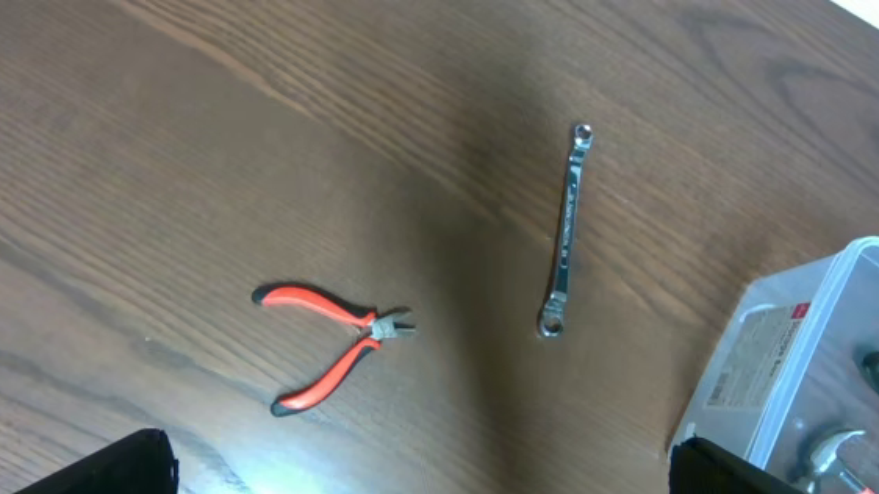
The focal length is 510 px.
> displacement to the small hammer, fingertip origin, gripper axes
Roughly is fine. Reply in plain English.
It's 29 cm right, 21 cm down and 20 cm forward.
> Work out how far the gripper fingertips are from the container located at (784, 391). Roughly is fine. Reply in plain English.
Roughly 27 cm.
> Should you shift left or right to be lined up with the silver wrench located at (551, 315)? Reply in plain English.
Going by the photo, right.
> Is the gripper going to be short of the silver wrench even after moving 30 cm in the direction it points?
no
